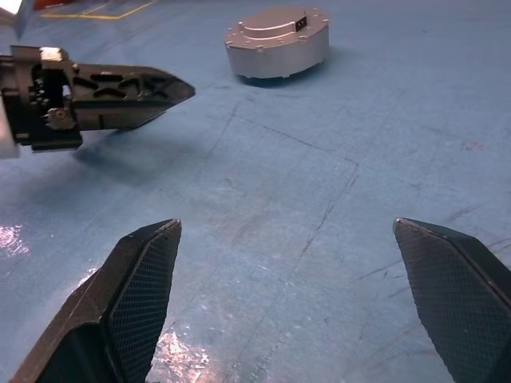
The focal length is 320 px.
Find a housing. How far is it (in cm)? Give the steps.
Position in the image: (279, 41)
Endpoints: (225, 46), (328, 38)
Apparent span = √((328 - 225)² + (46 - 38)²) = 103 px
Physical span ≈ 9.0 cm
Depth = focal length × physical span / apparent span = 320 × 9.0 / 103 = 28.0 cm
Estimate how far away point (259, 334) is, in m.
0.130
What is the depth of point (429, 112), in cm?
22.2
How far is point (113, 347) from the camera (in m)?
0.061
